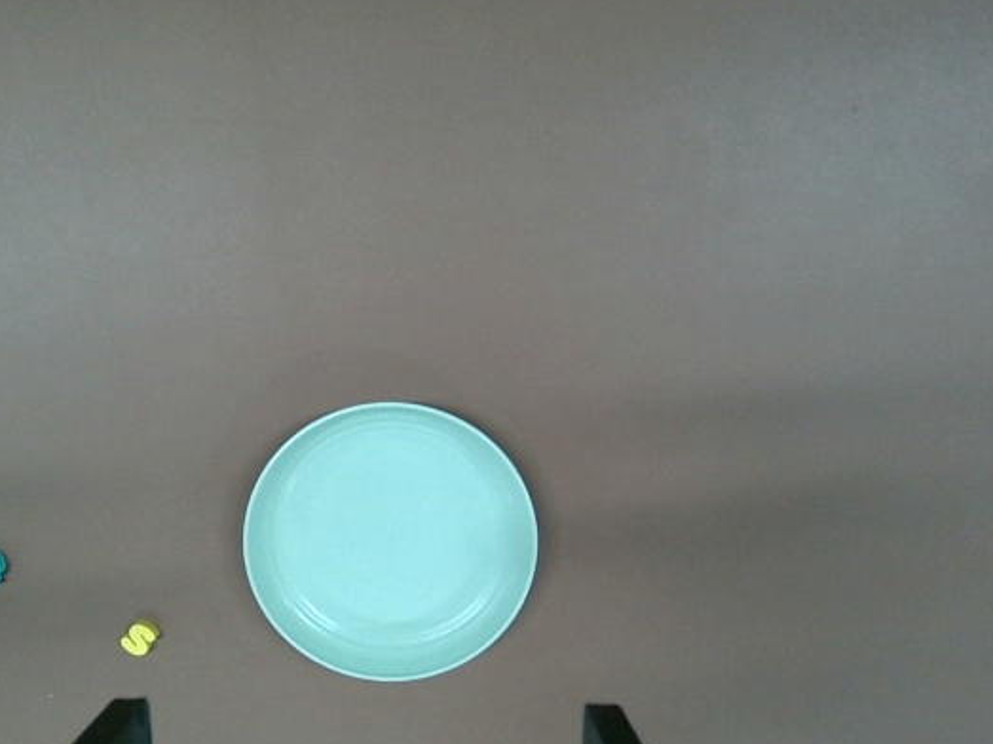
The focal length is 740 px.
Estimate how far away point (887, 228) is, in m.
0.47
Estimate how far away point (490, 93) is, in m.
0.45
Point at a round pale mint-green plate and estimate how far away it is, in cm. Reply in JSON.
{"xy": [390, 520], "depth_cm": 51.2}
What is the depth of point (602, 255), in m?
0.47
